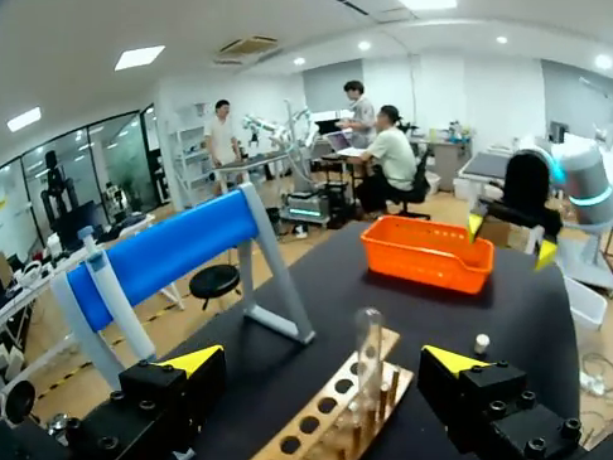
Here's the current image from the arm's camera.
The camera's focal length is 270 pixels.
the surface at (x=182, y=189) ↔ the surface at (x=158, y=199) distance: 1.3 m
Distance (the surface at (x=304, y=270), the surface at (x=117, y=217)): 1.7 m
the surface at (x=304, y=270) z-depth: 0.7 m
the surface at (x=158, y=199)/the surface at (x=405, y=72) closer to camera: The surface at (x=405, y=72)
less depth (the surface at (x=182, y=189) vs the surface at (x=117, y=217)): The surface at (x=117, y=217)
